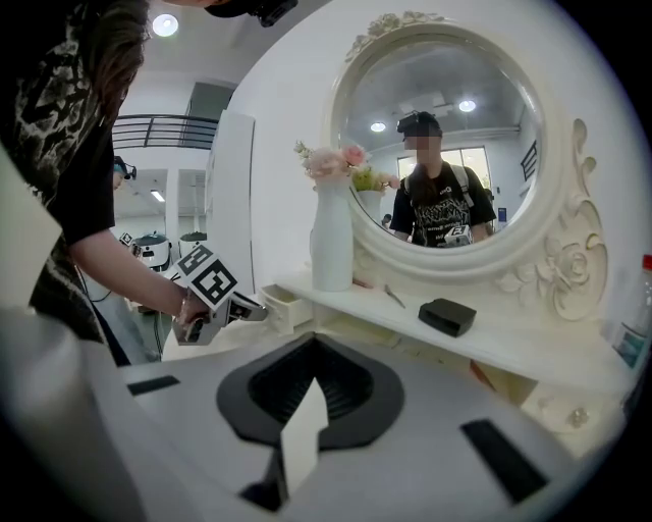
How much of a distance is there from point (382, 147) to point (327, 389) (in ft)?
1.440

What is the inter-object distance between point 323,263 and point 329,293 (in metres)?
0.061

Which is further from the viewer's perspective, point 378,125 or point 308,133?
point 308,133

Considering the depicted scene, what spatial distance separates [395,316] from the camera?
0.682 feet

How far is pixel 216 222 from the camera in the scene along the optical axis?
80.4 cm

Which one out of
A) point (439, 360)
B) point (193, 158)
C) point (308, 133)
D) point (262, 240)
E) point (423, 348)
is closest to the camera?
point (439, 360)

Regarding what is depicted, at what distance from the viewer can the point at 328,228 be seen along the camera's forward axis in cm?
30.1

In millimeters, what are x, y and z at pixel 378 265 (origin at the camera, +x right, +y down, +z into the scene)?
(120, 12, 319)

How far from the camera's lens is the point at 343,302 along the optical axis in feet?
0.865

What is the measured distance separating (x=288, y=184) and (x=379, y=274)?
19.70 inches

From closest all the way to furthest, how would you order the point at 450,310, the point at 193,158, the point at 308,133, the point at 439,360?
the point at 450,310, the point at 439,360, the point at 308,133, the point at 193,158

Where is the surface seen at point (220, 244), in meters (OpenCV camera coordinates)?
(-0.619, -0.097, 0.834)

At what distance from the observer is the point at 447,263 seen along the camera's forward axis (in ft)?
0.685

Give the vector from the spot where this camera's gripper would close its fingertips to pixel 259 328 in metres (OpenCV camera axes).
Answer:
(-0.134, 0.100, 0.206)

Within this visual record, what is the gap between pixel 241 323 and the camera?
33.1 cm

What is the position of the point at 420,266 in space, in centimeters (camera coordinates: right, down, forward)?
(17.1, 1.1, 24.3)

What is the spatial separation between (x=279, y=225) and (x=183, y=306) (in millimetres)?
532

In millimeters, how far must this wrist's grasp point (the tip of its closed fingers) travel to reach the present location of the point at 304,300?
218

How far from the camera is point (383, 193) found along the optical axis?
36.7 centimetres

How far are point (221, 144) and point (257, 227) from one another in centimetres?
60.8

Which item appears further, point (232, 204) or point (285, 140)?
point (232, 204)

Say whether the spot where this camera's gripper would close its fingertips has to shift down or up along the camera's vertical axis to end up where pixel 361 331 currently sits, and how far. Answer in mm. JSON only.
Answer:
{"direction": "down", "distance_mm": 98}

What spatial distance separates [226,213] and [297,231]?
0.594m

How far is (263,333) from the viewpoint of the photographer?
0.298 metres

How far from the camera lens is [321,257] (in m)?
0.310

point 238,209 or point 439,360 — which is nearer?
point 439,360

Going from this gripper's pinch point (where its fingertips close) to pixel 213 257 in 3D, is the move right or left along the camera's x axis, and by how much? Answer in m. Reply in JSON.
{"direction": "left", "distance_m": 0.148}
